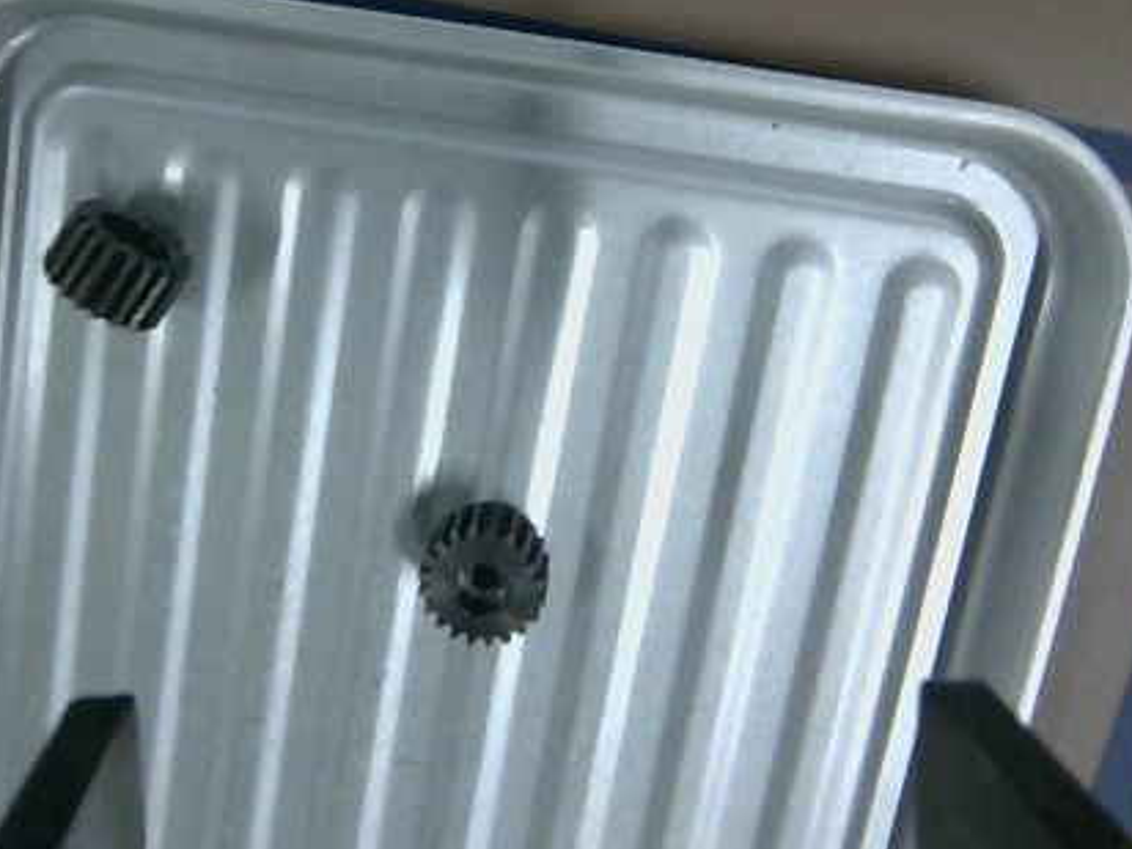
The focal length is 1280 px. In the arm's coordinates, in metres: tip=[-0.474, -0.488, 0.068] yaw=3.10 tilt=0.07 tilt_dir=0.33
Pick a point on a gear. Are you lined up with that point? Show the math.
Gear: at (487, 572)
Where the gripper would land: (520, 558)
Gap right in the picture ≈ -0.006 m
Gap up in the picture ≈ -0.005 m
Picture right, in the arm's axes = (cos(yaw), sin(yaw)) = (cos(3.10), sin(3.10)) = (-0.999, 0.042)
Picture up, in the arm's axes = (-sin(yaw), cos(yaw)) = (-0.042, -0.999)
Move = gap right × picture right + gap up × picture up = -0.006 × (-0.999, 0.042) + (-0.005) × (-0.042, -0.999) = (0.006, 0.005) m
New position = tip + move = (-0.474, -0.488) + (0.006, 0.005) = (-0.468, -0.483) m
Distance to move = √(0.006² + 0.005²) = 0.008 m
Lined up (within 0.02 m)? 0.008 < 0.02, so yes
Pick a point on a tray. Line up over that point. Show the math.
Tray: at (1070, 314)
Where the gripper would land: (520, 558)
Gap right in the picture ≈ 0.091 m
Gap up in the picture ≈ 0.038 m
Picture right, in the arm's axes = (cos(yaw), sin(yaw)) = (cos(3.10), sin(3.10)) = (-0.999, 0.042)
Picture up, in the arm's axes = (-sin(yaw), cos(yaw)) = (-0.042, -0.999)
Move = gap right × picture right + gap up × picture up = 0.091 × (-0.999, 0.042) + 0.038 × (-0.042, -0.999) = (-0.093, -0.034) m
New position = tip + move = (-0.474, -0.488) + (-0.093, -0.034) = (-0.567, -0.522) m
Distance to move = √((-0.093)² + (-0.034)²) = 0.099 m
Already lined up (within 0.02 m)? 0.099 ≥ 0.02, so no
